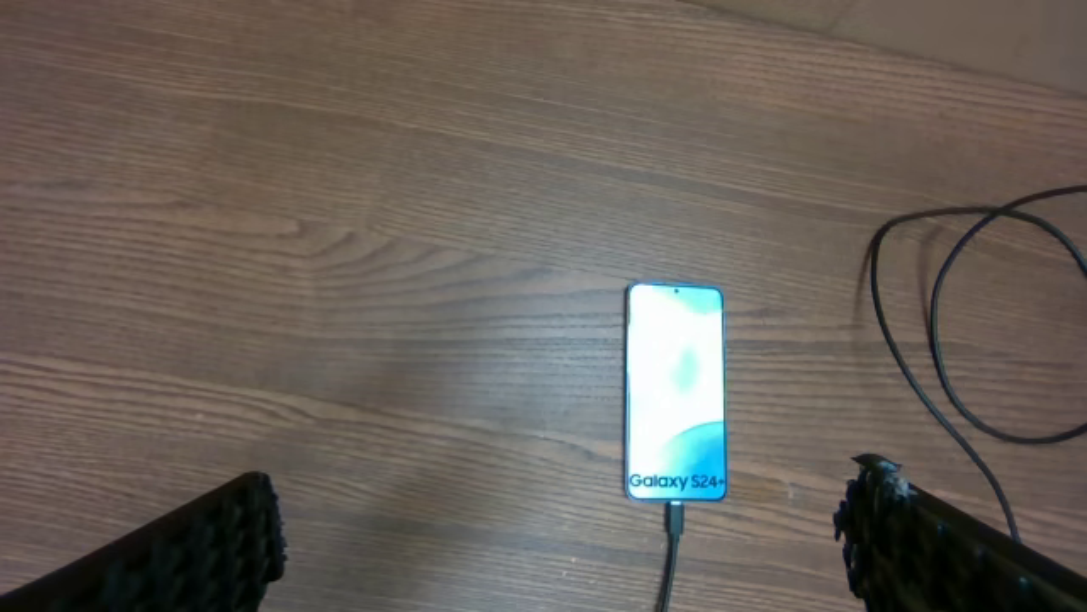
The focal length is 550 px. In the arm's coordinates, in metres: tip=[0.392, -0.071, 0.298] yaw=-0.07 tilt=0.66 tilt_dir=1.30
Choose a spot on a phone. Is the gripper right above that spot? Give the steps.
Phone: pixel (676, 436)
Where the gripper would land: (475, 433)
Error right in the picture ~ 0.143 m
Error up in the picture ~ 0.000 m
Picture right, in the arm's axes = (cos(yaw), sin(yaw)) = (cos(-0.07), sin(-0.07)) = (0.998, -0.070)
Picture up, in the arm's axes = (-sin(yaw), cos(yaw)) = (0.070, 0.998)
Move = error right * picture right + error up * picture up = 0.143 * (0.998, -0.070) + 0.000 * (0.070, 0.998) = (0.143, -0.010) m
Goal = tip + move = (0.392, -0.071) + (0.143, -0.010) = (0.535, -0.081) m
Length of the move = sqrt(0.143**2 + (-0.010)**2) = 0.143 m
Lined up (within 0.02 m)? 0.143 >= 0.02, so no
